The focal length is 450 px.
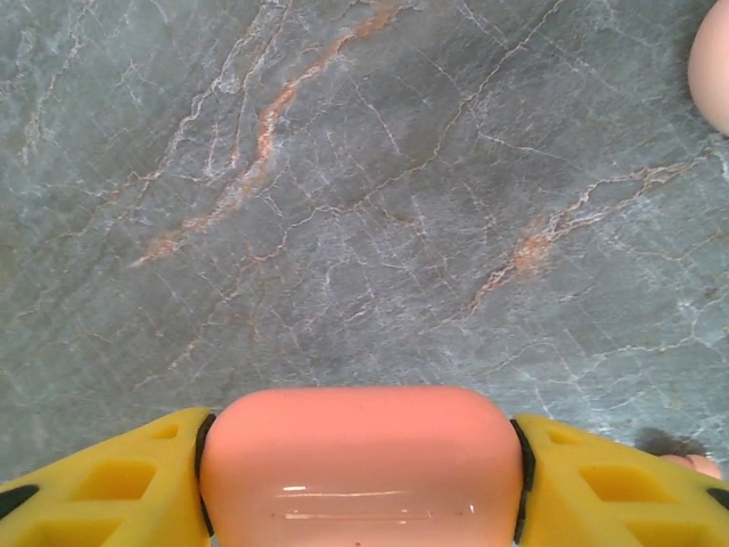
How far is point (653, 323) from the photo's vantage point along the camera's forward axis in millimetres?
150

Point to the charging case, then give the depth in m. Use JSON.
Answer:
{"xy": [361, 467], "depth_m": 0.070}

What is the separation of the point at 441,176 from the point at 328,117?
5.0 centimetres

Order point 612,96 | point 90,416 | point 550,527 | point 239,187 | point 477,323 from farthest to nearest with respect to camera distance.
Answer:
point 90,416, point 239,187, point 477,323, point 612,96, point 550,527

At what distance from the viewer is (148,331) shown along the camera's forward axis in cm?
22.5

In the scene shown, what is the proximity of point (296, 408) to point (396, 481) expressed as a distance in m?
0.020

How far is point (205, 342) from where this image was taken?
0.705 ft

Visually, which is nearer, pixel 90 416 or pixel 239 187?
pixel 239 187

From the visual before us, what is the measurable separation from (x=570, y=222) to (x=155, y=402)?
21.8 centimetres

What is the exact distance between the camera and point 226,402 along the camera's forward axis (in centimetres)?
21.8

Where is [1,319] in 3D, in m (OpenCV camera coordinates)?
(-0.218, 0.030, 0.261)

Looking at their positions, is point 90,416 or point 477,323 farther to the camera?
point 90,416

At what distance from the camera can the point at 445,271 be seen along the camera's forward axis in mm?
170

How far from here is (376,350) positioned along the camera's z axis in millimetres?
186

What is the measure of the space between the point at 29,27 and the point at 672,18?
267mm

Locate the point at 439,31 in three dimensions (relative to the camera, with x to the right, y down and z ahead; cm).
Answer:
(2.4, -8.3, 15.3)

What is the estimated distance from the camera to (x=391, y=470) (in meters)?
0.070

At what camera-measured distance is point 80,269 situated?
232mm
